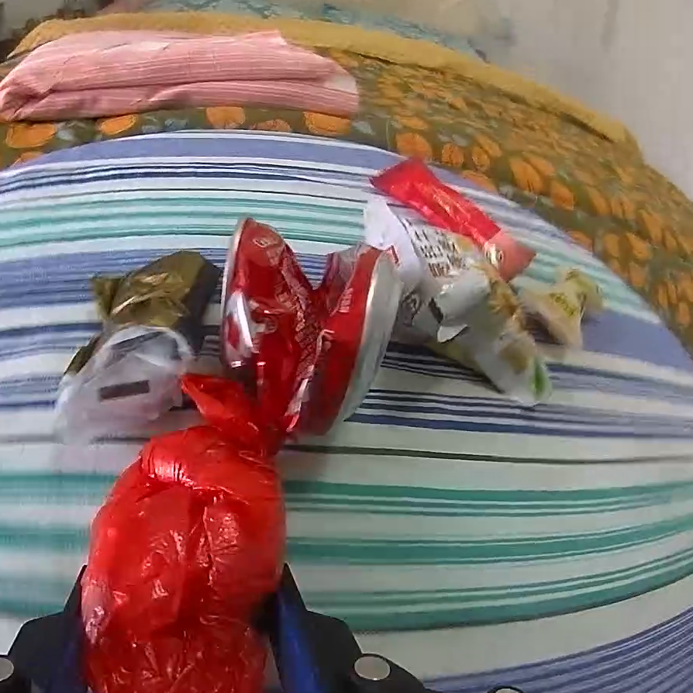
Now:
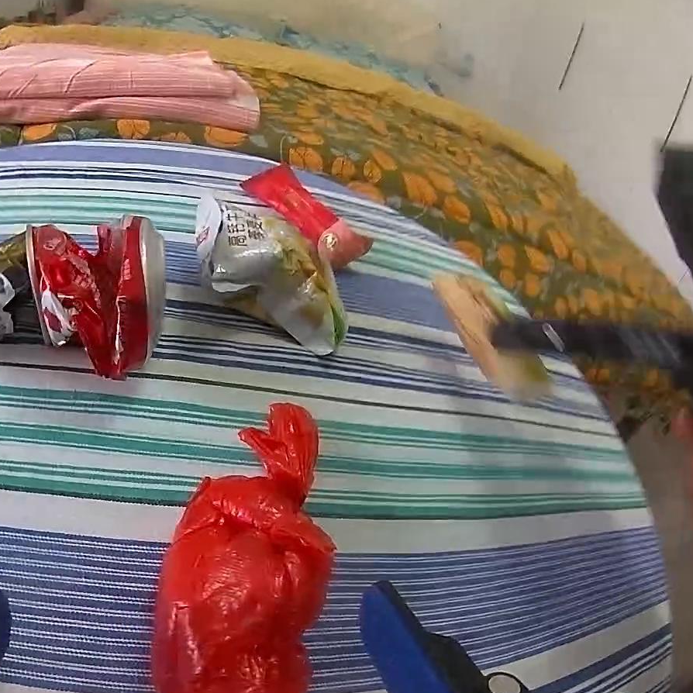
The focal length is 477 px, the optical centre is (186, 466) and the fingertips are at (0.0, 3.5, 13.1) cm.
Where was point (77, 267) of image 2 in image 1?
[294, 302]
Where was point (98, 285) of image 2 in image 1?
[312, 325]
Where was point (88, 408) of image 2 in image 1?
[299, 504]
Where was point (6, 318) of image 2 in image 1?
[177, 391]
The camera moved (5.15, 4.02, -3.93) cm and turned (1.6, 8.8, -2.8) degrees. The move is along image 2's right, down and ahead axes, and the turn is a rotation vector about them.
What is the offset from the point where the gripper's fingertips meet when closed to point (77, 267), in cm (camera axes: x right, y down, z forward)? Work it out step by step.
Same point in image 1: (294, 302)
Lens distortion: too large to triangulate
Estimated depth ≈ 16.4 cm
Right of the camera ≈ -4.0 cm
Down from the camera ≈ -7.5 cm
Offset = (right, down, depth) − fingertips = (-4.0, -7.5, 16.4) − (0.0, 3.5, 13.1) = (-4.0, -11.0, 3.3) cm
Would closing now pinch that exact spot? no
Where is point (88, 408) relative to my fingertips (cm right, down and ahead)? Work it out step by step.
Same point in image 1: (299, 504)
Lens distortion: small
Corrected for the turn = (299, 504) rotated by (-1.6, -8.8, 2.8) degrees = (222, 520)
Disparity in x = 222 − 88 = 134 px
Pixels from centre = 222 − 186 = 36 px
Depth = (focal length × move right − pixels from centre × move ahead) ÷ disparity = (477 × 5.15 − 36 × (-3.93)) ÷ 134 = (2456.55 − (-141.48)) ÷ 134 = 2598.03 ÷ 134 = 19.4 cm
Right of the camera = (x − centre x) × depth ÷ focal length = (88 − 186) × 19.4 ÷ 477 = -4.0 cm
Down from the camera = (y − centre y) × depth ÷ focal length = (408 − 466) × 19.4 ÷ 477 = -2.4 cm
Offset = (right, down, depth) − fingertips = (-4.0, -2.4, 19.4) − (0.0, 3.5, 13.1) = (-4.0, -5.9, 6.3) cm
Would closing now pinch that exact spot? no
